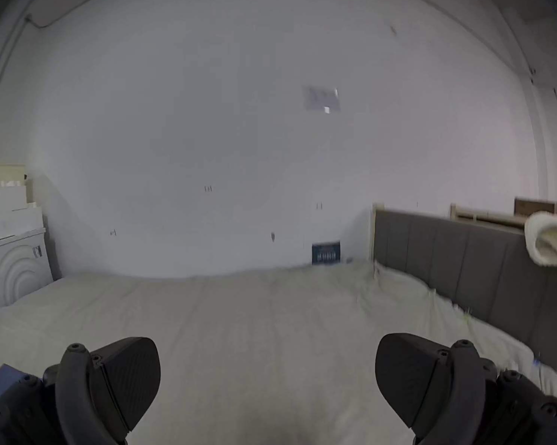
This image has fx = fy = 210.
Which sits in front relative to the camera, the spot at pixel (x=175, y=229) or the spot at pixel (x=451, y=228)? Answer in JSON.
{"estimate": "spot at pixel (x=451, y=228)"}
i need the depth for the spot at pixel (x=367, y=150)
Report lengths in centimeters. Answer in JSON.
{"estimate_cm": 118.7}
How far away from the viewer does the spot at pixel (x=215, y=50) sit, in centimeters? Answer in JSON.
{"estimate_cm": 99.3}
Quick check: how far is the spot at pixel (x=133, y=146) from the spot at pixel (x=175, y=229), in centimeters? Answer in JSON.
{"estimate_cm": 57.1}
